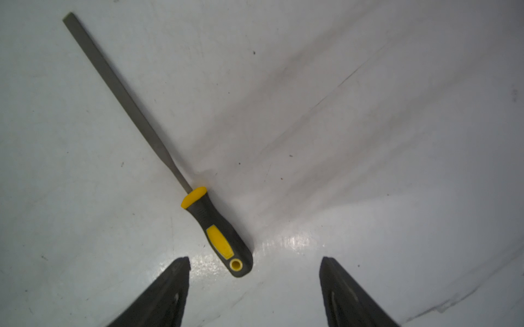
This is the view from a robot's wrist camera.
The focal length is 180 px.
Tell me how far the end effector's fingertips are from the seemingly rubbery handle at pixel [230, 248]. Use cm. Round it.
2
